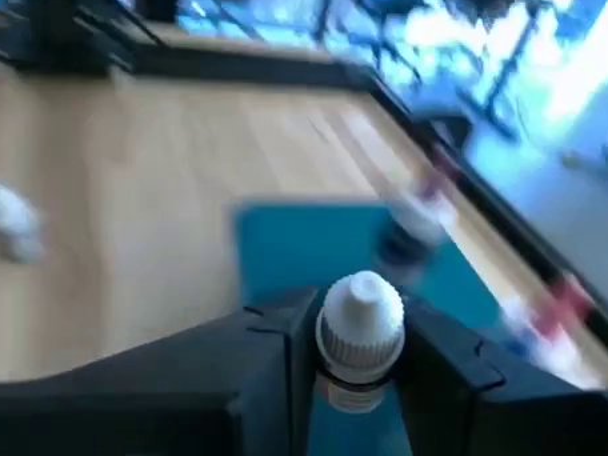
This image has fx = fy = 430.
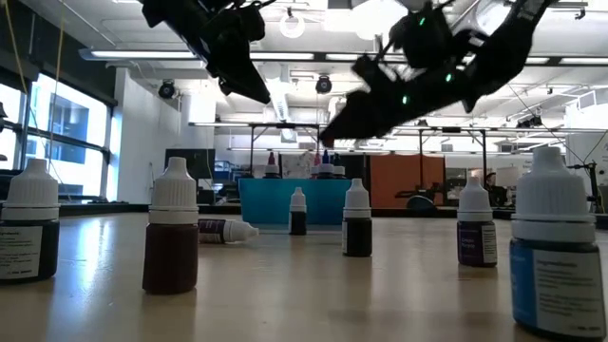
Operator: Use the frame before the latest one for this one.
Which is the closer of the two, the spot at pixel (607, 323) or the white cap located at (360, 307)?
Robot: the white cap located at (360, 307)
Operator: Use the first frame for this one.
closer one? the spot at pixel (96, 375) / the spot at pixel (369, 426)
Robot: the spot at pixel (96, 375)
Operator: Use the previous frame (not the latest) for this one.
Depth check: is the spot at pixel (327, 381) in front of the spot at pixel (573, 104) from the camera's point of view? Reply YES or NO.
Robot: YES
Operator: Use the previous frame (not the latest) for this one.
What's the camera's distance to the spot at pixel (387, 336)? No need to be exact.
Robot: 3 inches
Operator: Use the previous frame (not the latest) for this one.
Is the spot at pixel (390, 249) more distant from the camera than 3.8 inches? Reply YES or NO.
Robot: YES
